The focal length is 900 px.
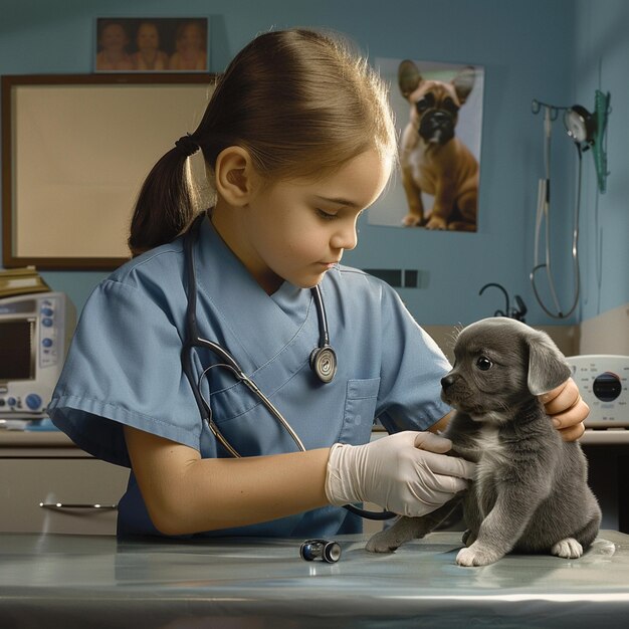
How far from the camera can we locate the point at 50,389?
2.40m

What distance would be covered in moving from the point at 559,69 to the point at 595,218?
556 mm

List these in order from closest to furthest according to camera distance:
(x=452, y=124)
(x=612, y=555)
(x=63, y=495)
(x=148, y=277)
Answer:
(x=612, y=555) < (x=148, y=277) < (x=63, y=495) < (x=452, y=124)

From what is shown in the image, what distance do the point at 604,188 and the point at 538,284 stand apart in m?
0.41

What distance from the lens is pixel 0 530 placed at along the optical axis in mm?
2145

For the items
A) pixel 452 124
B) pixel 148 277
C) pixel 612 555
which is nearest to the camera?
pixel 612 555

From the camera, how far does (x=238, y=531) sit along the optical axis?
1085mm

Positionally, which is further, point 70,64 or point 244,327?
point 70,64

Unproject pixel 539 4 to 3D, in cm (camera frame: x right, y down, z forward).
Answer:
(71, -98, 285)

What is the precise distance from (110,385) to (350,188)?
0.34 m

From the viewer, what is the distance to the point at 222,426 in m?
1.05

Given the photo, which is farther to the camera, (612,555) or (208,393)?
(208,393)

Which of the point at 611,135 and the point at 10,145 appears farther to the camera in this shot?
the point at 10,145

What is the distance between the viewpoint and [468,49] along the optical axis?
2854 millimetres

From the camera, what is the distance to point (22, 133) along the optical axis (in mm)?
2916

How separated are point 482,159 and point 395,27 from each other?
51 cm

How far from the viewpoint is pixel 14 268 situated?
2.81m

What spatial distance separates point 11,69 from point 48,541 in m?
2.33

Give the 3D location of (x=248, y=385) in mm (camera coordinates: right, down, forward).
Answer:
(-76, 81, 1035)

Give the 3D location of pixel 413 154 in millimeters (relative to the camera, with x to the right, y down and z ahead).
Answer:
(310, -503, 2822)

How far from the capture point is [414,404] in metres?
1.18

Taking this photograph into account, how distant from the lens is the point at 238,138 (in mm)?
1069

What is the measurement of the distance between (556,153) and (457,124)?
32 centimetres
